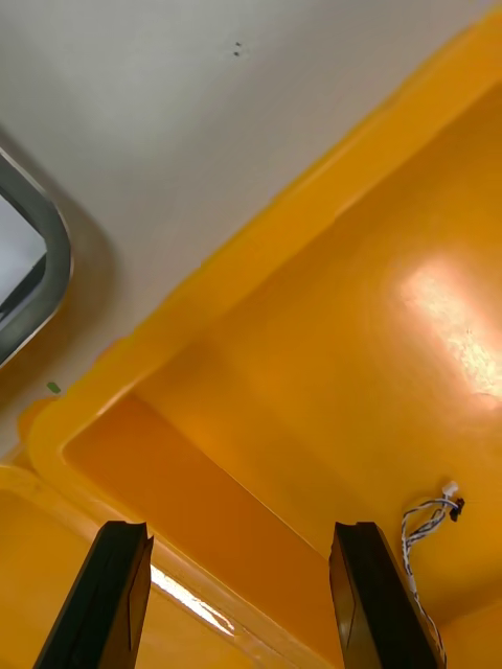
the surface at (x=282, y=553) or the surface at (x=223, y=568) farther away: the surface at (x=282, y=553)
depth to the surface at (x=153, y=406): 0.233 m
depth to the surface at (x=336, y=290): 0.206 m
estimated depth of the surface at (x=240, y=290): 0.138 m
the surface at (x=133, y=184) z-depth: 0.189 m
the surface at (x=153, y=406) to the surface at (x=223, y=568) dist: 0.091 m
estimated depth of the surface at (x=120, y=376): 0.153 m
